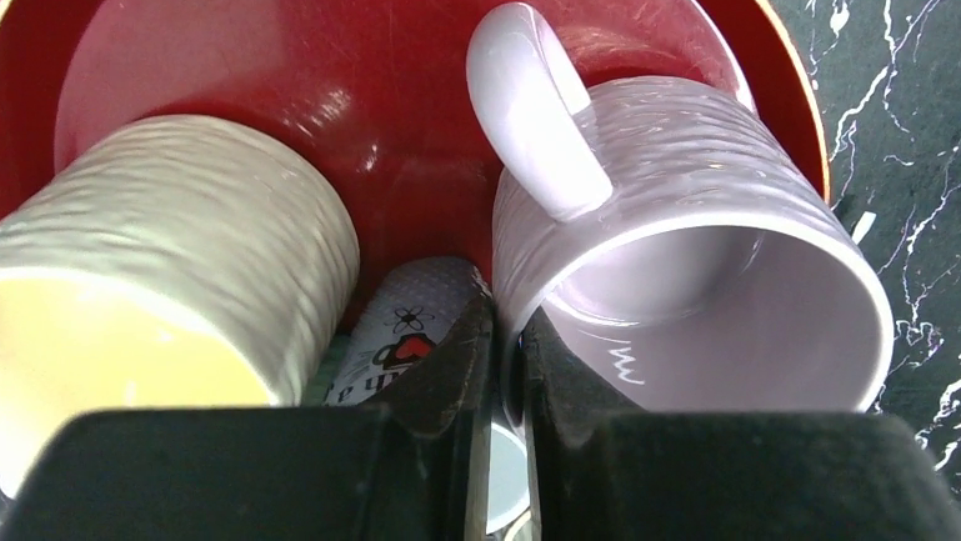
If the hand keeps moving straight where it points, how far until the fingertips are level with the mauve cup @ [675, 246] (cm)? About 3.9 centimetres.
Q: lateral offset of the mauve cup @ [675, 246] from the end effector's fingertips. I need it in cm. Right by 5.8 centimetres.
